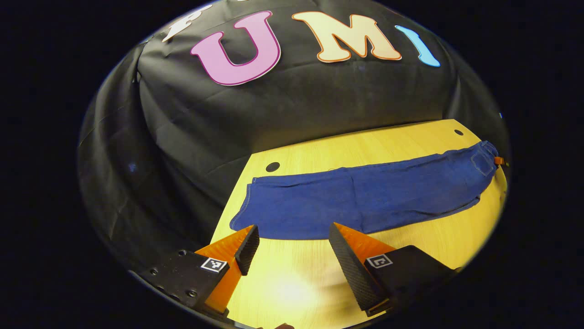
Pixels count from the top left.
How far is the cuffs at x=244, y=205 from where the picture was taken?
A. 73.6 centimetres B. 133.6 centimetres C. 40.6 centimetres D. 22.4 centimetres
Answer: C.
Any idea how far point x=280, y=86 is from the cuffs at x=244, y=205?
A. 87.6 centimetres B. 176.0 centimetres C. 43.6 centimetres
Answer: C.
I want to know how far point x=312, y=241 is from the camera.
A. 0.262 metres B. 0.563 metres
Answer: A.
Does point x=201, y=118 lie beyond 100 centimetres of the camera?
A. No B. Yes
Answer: A.
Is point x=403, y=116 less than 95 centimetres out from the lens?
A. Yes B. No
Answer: A.
